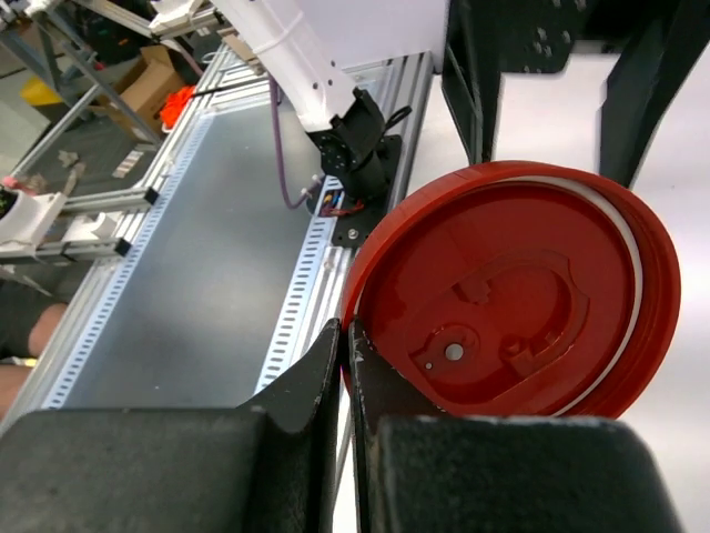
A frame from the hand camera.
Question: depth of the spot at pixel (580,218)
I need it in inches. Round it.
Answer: 6 inches

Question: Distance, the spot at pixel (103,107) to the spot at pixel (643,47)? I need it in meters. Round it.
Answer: 3.27 meters

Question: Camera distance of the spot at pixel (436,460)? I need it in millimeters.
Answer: 32 millimeters

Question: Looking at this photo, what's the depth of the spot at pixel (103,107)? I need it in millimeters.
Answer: 2771 millimeters

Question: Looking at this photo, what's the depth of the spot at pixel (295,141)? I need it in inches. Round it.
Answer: 30 inches

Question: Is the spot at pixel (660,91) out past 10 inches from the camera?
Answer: no

